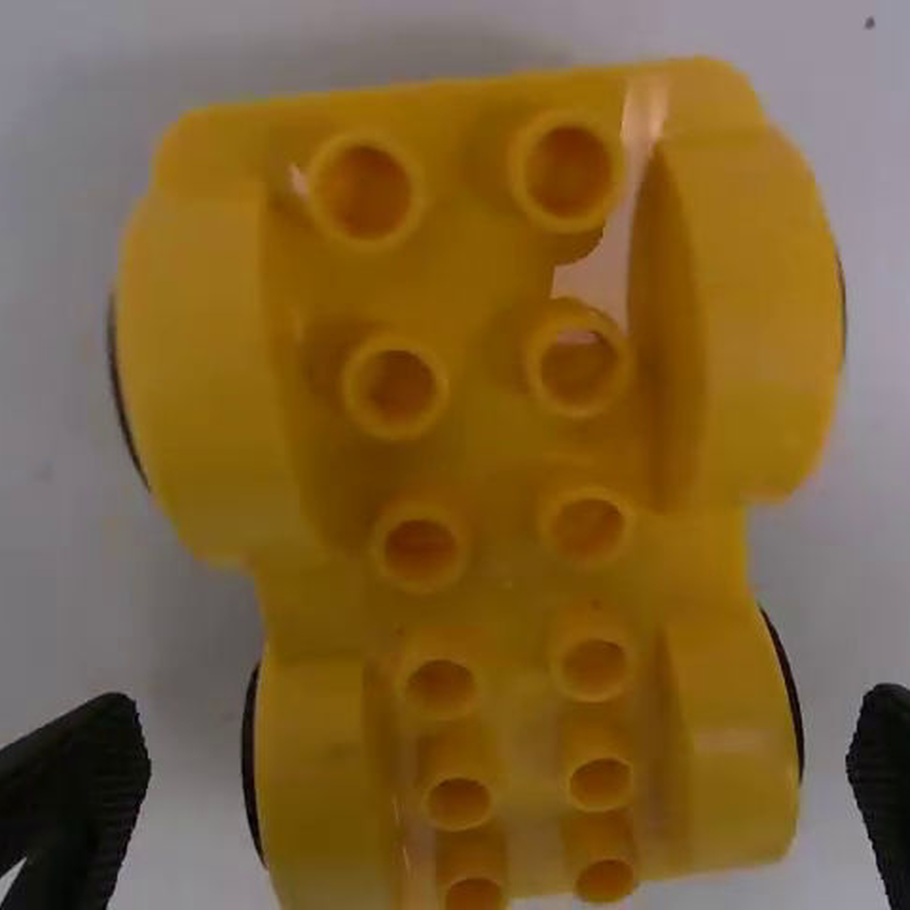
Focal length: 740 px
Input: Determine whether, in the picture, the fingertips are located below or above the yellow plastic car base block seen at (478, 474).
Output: Below.
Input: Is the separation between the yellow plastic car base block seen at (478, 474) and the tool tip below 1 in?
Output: No.
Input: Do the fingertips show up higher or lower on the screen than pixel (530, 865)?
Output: Higher.
